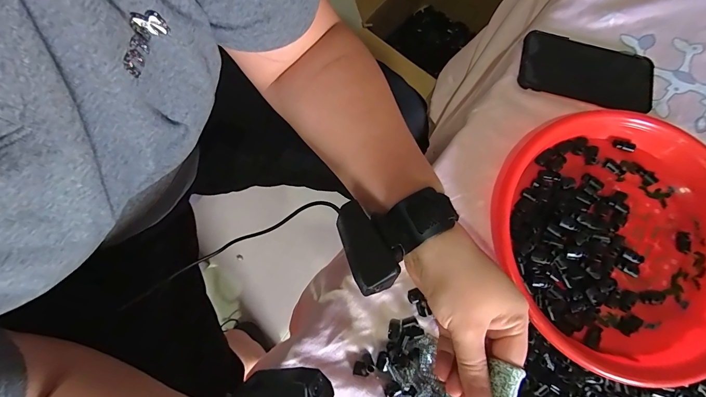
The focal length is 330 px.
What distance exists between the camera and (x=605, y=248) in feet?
1.061

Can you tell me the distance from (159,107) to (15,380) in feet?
0.677

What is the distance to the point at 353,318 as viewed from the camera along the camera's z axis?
0.315 m

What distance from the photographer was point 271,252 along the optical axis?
80.3 cm

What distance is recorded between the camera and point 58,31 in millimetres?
167

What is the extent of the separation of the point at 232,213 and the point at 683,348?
0.810 metres

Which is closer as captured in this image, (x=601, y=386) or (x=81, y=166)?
(x=81, y=166)

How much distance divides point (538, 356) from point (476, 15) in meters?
0.827

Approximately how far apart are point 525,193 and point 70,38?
1.238 ft

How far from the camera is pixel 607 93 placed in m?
0.366

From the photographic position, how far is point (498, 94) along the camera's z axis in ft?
1.223

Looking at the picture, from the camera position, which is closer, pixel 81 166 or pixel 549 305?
pixel 81 166

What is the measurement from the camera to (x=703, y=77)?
1.255 ft

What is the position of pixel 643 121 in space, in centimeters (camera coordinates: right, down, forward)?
(30.1, -8.0, 34.1)

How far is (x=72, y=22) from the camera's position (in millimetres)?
164

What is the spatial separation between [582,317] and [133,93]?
41.5 cm

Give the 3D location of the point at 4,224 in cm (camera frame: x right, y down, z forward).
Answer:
(-19.6, 1.4, 18.5)

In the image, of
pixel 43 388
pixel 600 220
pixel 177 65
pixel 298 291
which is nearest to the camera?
pixel 177 65

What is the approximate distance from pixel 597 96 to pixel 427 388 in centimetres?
35.9

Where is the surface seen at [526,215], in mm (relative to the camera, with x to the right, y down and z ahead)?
(177, 17, 334)

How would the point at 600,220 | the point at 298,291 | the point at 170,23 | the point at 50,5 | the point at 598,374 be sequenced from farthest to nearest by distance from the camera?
the point at 298,291
the point at 600,220
the point at 598,374
the point at 170,23
the point at 50,5

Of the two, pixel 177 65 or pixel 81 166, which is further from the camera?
pixel 177 65

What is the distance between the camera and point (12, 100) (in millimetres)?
167
